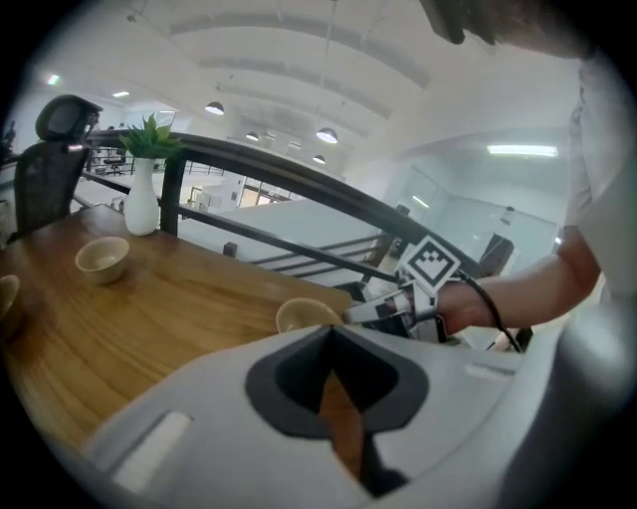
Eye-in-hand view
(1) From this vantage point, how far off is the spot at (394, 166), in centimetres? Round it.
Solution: Depth: 284 cm.
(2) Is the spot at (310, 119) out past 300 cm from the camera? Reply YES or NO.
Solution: YES
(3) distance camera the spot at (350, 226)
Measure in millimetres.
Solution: About 2139 mm.
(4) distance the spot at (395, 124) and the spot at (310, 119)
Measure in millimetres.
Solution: Around 3306 mm, point to point.
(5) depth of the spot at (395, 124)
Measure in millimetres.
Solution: It's roughly 2559 mm from the lens.
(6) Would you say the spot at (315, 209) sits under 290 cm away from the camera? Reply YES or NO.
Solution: YES
